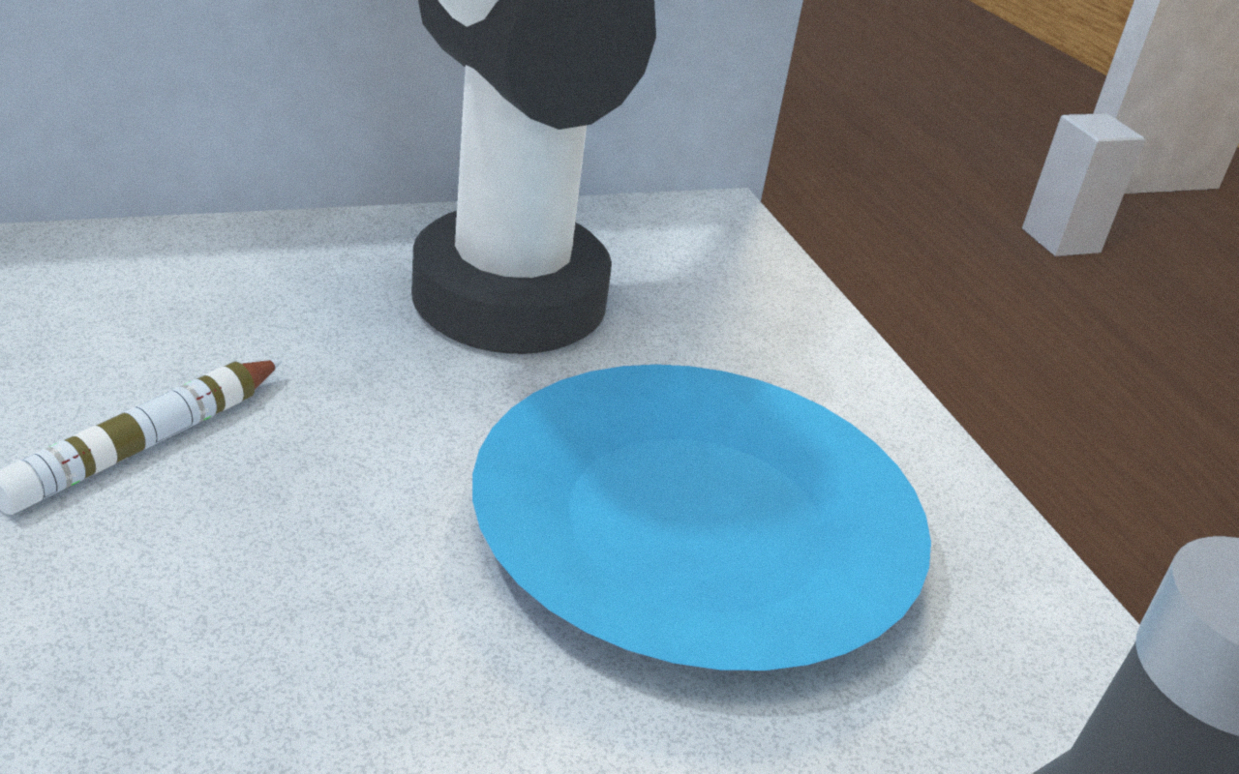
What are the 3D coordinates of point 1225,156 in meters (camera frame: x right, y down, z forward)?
(1.462, -0.557, 3.035)

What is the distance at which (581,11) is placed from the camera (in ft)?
1.827

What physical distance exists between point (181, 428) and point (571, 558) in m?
0.186

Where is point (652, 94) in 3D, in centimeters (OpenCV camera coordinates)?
(2.1, -18.2, 78.1)

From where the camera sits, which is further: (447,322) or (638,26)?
(447,322)

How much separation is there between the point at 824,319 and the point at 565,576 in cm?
27.8

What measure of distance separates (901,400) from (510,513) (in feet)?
0.783

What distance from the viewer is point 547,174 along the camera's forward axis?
61.4 cm

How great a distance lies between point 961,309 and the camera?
2442 mm

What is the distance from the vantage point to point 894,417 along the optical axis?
0.646 m

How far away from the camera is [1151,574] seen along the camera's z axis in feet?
6.103

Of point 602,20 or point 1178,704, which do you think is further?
point 602,20

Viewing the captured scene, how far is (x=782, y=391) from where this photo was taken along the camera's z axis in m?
0.621

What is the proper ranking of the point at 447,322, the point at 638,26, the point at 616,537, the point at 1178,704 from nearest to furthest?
the point at 1178,704
the point at 616,537
the point at 638,26
the point at 447,322

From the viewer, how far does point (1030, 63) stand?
12.140 ft

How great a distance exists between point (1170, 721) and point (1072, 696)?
0.312 m

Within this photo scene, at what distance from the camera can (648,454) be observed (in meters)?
0.588
